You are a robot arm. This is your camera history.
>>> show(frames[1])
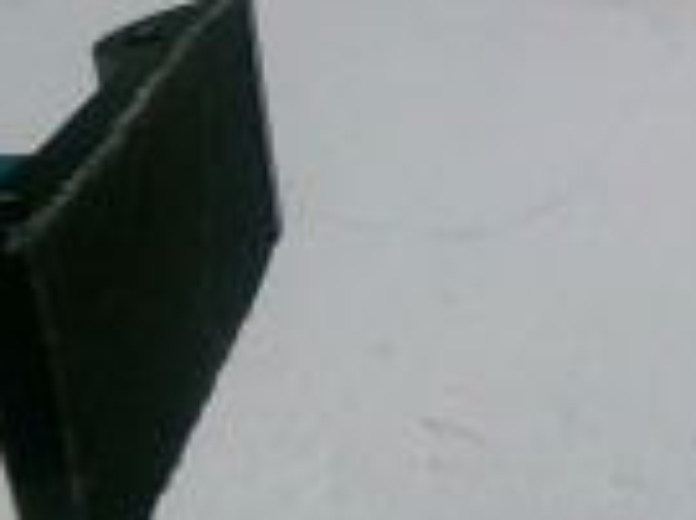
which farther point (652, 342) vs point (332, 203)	Point (332, 203)
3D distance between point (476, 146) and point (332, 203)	5 cm
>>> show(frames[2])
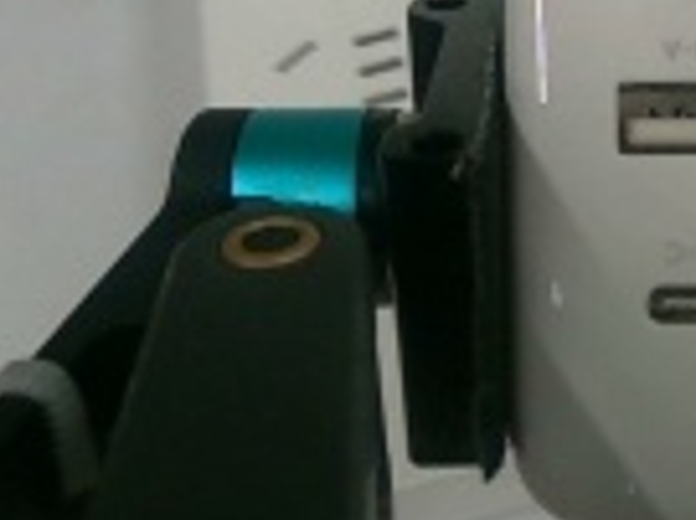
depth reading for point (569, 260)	10 cm
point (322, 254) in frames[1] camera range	28 cm
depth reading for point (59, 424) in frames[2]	8 cm
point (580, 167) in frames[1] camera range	31 cm
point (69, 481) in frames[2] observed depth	8 cm
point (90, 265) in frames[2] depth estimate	23 cm
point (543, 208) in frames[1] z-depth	29 cm
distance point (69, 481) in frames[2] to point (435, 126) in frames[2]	3 cm
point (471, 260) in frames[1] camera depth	27 cm
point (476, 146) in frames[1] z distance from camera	33 cm
